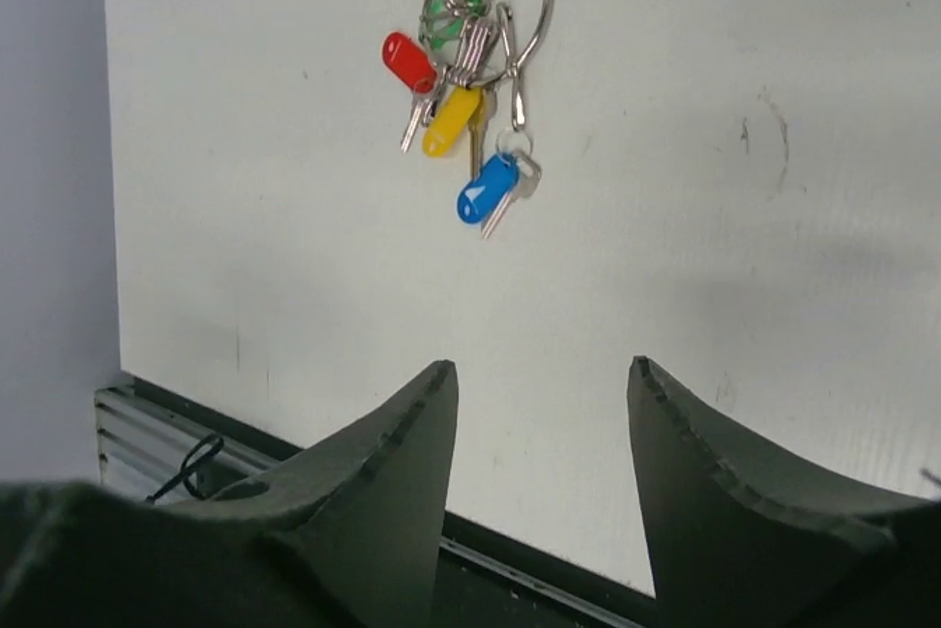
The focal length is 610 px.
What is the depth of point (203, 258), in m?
0.506
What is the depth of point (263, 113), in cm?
44.3
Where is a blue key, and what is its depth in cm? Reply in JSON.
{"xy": [494, 183], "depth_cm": 33.2}
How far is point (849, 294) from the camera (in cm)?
24.8
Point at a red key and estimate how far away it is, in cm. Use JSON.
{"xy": [403, 55], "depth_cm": 36.1}
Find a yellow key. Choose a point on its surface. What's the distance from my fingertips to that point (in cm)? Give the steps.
Where the fingertips would meet: pixel (541, 370), depth: about 14.9 cm
Yellow key: pixel (460, 104), depth: about 33.6 cm
Forward = object depth - fingertip depth = 33.6 - 14.9 = 18.7 cm
Right of the fingertips: about -4.6 cm
Down from the fingertips: about -12.6 cm
Distance = sqrt(forward^2 + right^2 + down^2) = sqrt(18.7^2 + (-4.6)^2 + (-12.6)^2) = 23.0 cm
